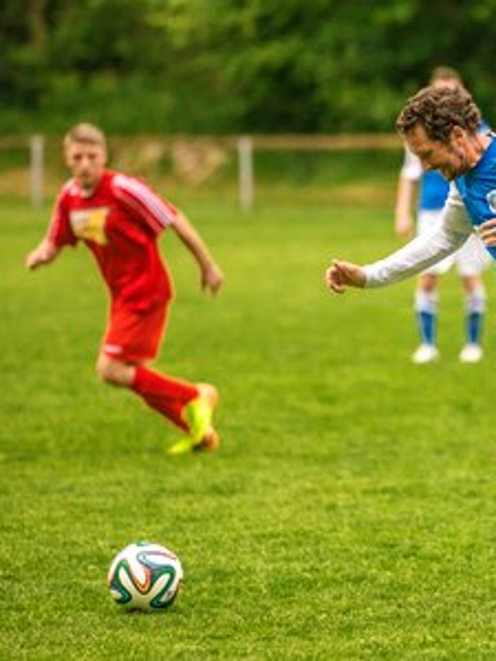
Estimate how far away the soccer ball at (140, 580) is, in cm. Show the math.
Opposite edges: (107, 576), (183, 576)
Physical size ≈ 26.4 cm
Size in pixels = 183 - 107 = 76 px
Focal length ≈ 3790 px
Depth = focal length * physical size / size in pixels = 3790 * 26.4 / 76 = 1316.5 cm
